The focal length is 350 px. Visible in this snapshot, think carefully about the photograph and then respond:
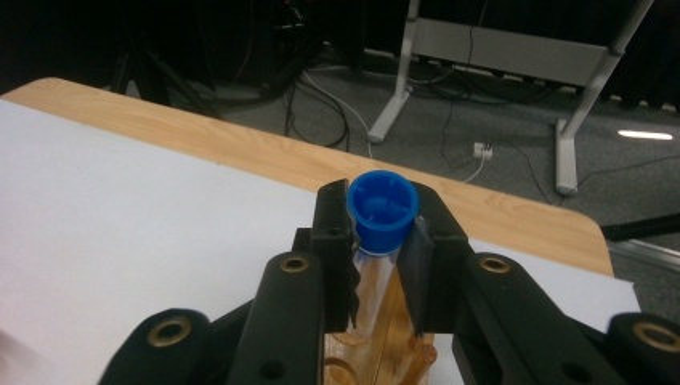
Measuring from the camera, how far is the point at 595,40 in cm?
157.9

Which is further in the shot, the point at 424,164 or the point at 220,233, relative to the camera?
the point at 424,164

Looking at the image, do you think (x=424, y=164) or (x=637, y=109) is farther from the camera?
(x=637, y=109)

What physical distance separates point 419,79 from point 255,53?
0.87 meters

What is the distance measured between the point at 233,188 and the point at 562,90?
6.646 ft

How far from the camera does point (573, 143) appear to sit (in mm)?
1444

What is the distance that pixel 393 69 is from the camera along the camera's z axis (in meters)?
1.97

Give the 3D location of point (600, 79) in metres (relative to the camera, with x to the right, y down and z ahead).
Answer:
(0.980, -0.422, 1.297)

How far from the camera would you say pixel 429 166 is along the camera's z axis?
137.2cm

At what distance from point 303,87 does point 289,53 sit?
0.18m

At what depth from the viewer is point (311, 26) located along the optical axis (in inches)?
72.78

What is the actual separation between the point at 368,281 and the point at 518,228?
1.013ft

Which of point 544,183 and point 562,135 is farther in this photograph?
point 562,135

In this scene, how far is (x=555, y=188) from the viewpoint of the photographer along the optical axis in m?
1.28

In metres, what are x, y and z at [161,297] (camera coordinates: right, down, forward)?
(-0.137, 0.081, 0.266)

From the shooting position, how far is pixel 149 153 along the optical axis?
39.2 centimetres

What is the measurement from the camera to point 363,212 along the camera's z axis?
10.1 centimetres

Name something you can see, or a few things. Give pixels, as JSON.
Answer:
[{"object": "capped tube", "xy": [382, 218]}]
